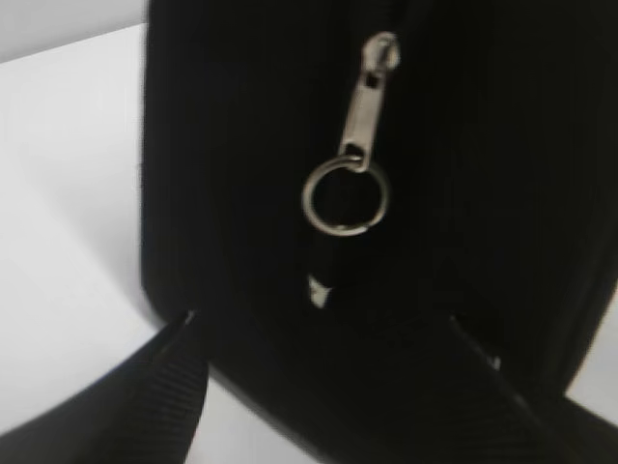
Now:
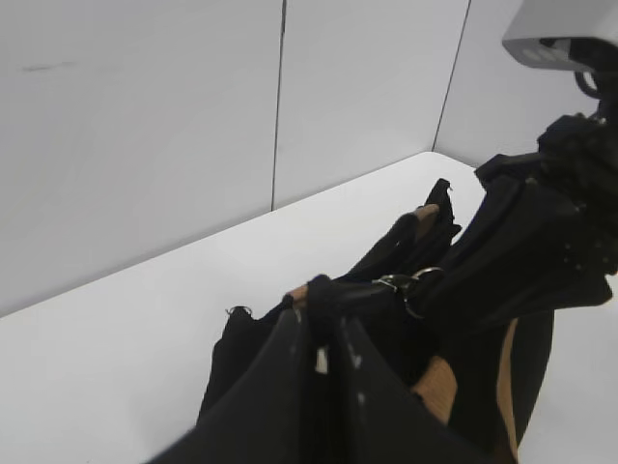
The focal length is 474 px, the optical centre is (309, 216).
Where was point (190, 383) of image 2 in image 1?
[88, 186]
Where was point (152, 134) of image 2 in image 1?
out of view
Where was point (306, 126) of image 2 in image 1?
out of view
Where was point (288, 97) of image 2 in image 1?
out of view
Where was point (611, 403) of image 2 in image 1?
out of view
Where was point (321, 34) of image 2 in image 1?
out of view
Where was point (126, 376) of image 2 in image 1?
out of view
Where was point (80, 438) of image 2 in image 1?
out of view
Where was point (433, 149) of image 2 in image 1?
out of view
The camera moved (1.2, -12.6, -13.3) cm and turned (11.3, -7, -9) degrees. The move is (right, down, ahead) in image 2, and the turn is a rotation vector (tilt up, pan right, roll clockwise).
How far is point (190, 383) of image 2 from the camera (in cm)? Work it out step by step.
In image 1: (88, 186)
Lens distortion: small
Corrected for the turn = (88, 186) rotated by (-11.3, 7, 9) degrees = (155, 250)
Shift in y = 250 - 383 = -133 px
Pixels from centre = 250 - 216 = 34 px
Depth = (focal length * move down - pixels from centre * move ahead) / shift = (474 * (-12.6) - 34 * (-13.3)) / (-133) = (-5972.4 - (-452.2)) / (-133) = -5520.2 / (-133) = 41.5 cm
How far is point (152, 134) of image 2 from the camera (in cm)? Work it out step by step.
In image 1: out of view, so can't triangulate
Depth by eye ~ 49.4 cm
